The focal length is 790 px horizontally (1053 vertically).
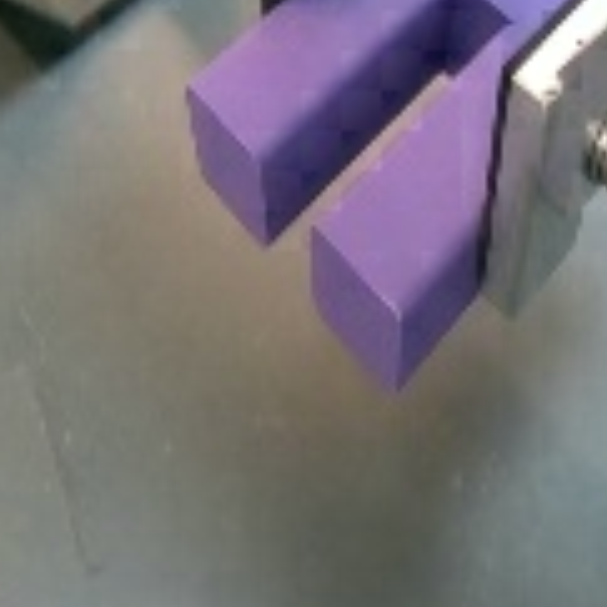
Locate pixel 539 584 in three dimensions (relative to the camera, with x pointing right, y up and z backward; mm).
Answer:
(56, -50, -183)

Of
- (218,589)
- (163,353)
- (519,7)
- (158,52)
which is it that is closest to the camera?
(519,7)

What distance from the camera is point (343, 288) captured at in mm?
131

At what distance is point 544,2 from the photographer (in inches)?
5.84

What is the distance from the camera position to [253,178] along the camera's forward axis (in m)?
0.14

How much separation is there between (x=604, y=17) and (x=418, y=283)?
1.61 inches

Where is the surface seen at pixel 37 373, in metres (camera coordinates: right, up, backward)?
(-0.069, -0.014, -0.211)

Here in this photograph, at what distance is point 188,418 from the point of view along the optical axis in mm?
204

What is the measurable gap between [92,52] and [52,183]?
42mm

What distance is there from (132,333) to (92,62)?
0.08 meters

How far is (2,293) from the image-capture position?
22.2cm

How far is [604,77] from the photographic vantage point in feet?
0.34

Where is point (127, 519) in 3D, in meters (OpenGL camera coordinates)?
(-0.042, -0.039, -0.194)

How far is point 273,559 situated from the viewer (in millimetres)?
188

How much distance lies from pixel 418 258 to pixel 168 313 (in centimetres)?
10.7

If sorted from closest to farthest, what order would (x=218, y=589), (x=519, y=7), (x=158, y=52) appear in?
(x=519, y=7)
(x=218, y=589)
(x=158, y=52)

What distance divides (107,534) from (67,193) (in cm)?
8.2

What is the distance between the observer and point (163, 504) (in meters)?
0.20

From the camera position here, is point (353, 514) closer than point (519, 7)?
No

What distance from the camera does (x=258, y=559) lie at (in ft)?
0.62

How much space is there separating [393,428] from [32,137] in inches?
5.12

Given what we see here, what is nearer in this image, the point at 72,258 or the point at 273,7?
the point at 273,7

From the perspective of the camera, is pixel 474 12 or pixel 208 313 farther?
pixel 208 313
